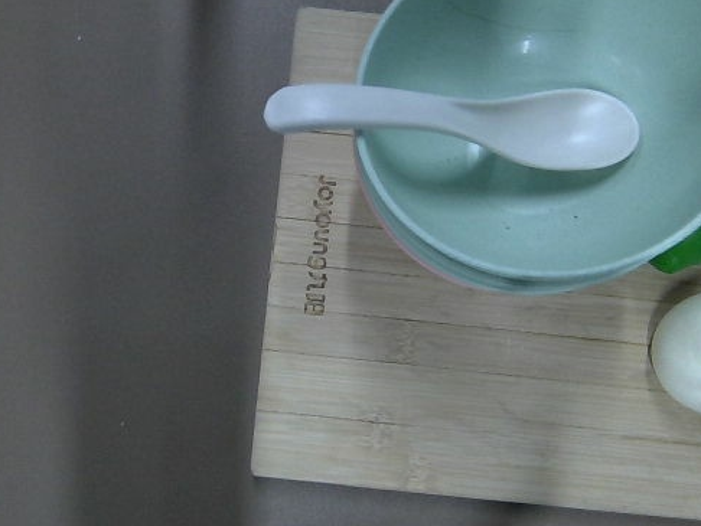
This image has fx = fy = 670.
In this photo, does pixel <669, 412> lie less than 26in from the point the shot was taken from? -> yes
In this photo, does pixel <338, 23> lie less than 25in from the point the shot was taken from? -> yes
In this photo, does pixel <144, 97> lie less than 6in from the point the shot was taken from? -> no
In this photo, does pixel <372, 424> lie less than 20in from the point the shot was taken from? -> yes
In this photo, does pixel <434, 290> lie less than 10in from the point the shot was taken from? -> no
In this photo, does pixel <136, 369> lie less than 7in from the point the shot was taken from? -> no
